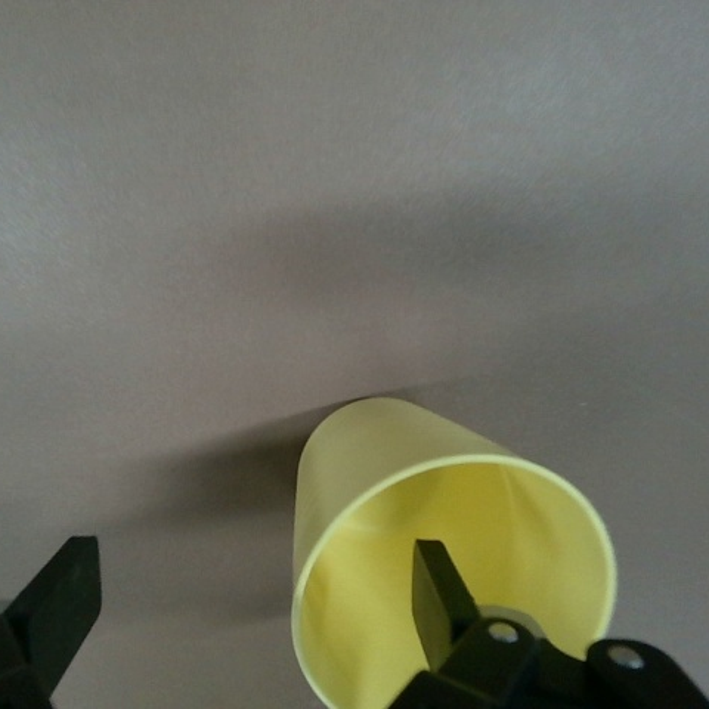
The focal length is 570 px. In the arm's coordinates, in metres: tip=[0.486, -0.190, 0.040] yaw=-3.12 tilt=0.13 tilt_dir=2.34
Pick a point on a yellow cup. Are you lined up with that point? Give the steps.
Yellow cup: pixel (393, 476)
Where the gripper would land: (252, 509)
Error right in the image ≈ 0.030 m
Error up in the image ≈ 0.043 m
Image right, in the arm's axes = (cos(yaw), sin(yaw)) = (cos(-3.12), sin(-3.12)) = (-1.000, -0.022)
Image up, in the arm's axes = (-sin(yaw), cos(yaw)) = (0.022, -1.000)
Move = error right · image right + error up · image up = 0.030 · (-1.000, -0.022) + 0.043 · (0.022, -1.000) = (-0.029, -0.044) m
Goal = tip + move = (0.486, -0.190) + (-0.029, -0.044) = (0.457, -0.234) m
Length of the move = √((-0.029)² + (-0.044)²) = 0.053 m
Lined up (within 0.02 m)? 0.053 ≥ 0.02, so no
